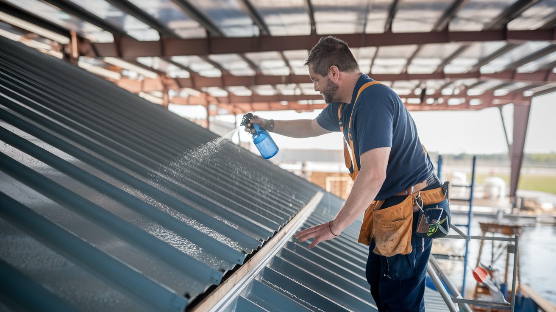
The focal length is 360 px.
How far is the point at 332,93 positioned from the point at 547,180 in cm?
6021

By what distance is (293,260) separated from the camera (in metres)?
3.02

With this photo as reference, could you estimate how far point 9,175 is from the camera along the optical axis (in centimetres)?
183

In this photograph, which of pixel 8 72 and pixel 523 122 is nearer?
pixel 8 72

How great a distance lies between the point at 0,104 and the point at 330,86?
2507mm

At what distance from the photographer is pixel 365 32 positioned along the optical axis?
10086mm

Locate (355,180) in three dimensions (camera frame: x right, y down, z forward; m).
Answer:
(0.47, 0.15, 2.14)

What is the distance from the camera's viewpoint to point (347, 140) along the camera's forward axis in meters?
2.69

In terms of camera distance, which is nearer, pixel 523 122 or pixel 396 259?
pixel 396 259

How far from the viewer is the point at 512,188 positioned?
2097cm

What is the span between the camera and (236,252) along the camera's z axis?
2059 mm

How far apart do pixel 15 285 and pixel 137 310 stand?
15.3 inches

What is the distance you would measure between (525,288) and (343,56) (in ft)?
29.8

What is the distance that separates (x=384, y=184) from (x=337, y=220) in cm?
53

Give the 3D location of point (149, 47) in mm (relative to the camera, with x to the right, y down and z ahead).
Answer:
(-3796, -3219, 10594)

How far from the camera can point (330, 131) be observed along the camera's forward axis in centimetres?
342

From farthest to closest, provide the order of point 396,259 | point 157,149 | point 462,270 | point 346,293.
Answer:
point 462,270
point 157,149
point 346,293
point 396,259

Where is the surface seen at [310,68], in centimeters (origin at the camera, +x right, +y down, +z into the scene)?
(23, -61, 250)

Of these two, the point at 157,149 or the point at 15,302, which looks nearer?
the point at 15,302

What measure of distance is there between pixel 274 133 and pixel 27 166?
2.31 m

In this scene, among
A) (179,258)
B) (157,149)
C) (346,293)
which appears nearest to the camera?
(179,258)

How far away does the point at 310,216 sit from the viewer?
15.2 ft

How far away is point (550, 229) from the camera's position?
18.5 meters
